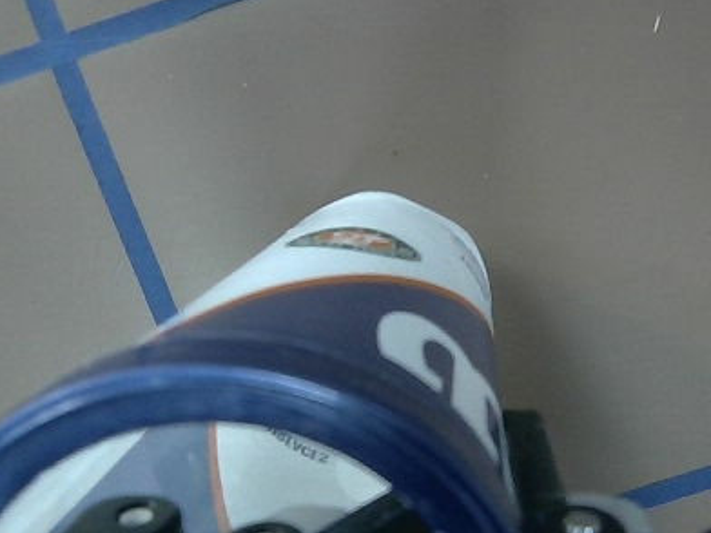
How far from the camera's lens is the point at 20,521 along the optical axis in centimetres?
12.1

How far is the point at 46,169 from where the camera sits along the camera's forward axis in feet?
1.075

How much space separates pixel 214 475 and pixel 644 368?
0.204 m

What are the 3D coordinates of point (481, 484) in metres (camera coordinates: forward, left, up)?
(0.106, -0.016, -0.027)

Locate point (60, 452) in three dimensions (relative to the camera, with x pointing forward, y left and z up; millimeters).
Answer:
(110, 37, -23)

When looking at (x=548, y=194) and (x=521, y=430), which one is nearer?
(x=521, y=430)

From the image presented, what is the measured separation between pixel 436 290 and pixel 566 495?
0.052 m

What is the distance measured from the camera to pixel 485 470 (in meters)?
0.111

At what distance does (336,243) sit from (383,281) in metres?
0.032

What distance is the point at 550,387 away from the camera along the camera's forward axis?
329 millimetres

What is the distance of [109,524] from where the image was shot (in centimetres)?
11.1

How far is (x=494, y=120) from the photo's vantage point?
1.022ft

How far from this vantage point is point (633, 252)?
31.7 centimetres

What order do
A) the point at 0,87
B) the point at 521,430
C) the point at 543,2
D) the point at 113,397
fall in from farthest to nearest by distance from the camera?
the point at 0,87 → the point at 543,2 → the point at 521,430 → the point at 113,397

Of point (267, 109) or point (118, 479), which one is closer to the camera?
point (118, 479)

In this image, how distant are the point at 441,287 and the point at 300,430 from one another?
7.3cm

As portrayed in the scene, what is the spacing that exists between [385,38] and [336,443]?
230mm

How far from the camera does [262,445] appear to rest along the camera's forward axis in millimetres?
187

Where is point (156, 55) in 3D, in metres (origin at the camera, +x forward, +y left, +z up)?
(0.317, 0.072, 0.077)

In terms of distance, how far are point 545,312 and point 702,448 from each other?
0.086m

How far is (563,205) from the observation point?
0.316 metres

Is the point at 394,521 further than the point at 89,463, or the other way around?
the point at 89,463

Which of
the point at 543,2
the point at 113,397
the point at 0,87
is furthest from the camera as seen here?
the point at 0,87
